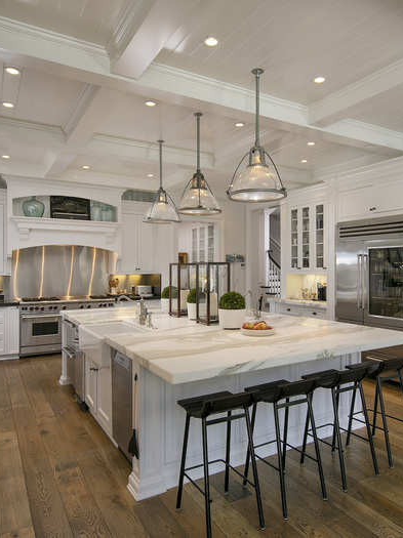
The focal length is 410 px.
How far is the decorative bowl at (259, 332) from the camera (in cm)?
304.5
